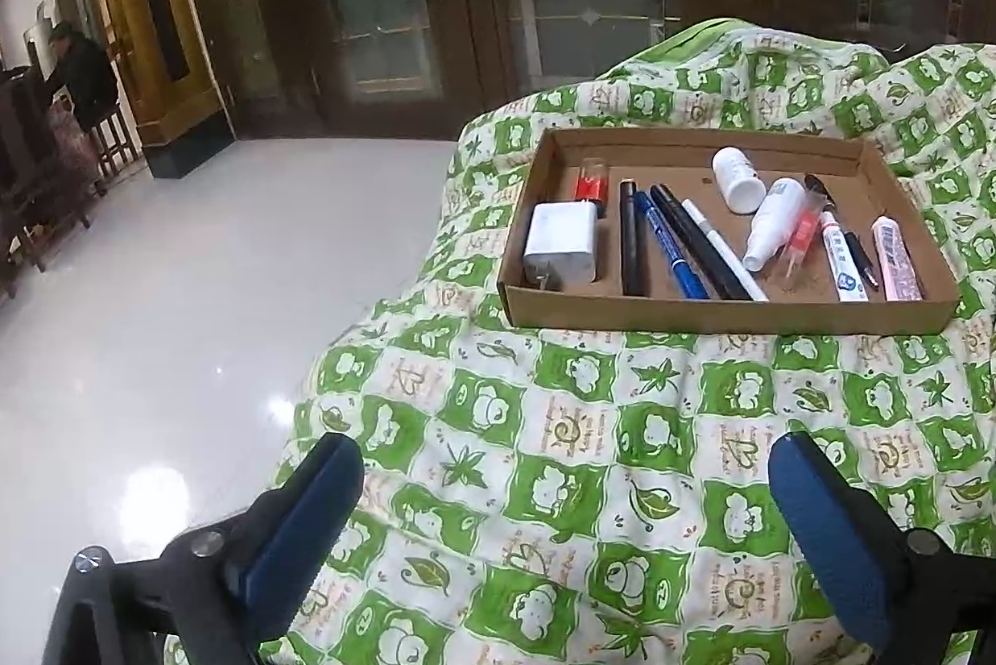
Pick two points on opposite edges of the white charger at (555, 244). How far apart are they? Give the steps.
Physical span ~ 4.5 cm
Endpoints: (526, 244), (594, 244)
Apparent span = 594 - 526 = 68 px
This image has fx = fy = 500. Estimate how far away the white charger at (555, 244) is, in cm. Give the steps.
Depth = focal length * physical span / apparent span = 500 * 4.5 / 68 = 33.1 cm
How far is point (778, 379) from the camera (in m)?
0.27
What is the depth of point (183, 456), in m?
0.82
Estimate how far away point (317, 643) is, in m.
0.15
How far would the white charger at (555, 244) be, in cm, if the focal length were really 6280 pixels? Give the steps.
Depth = focal length * physical span / apparent span = 6280 * 4.5 / 68 = 415.6 cm
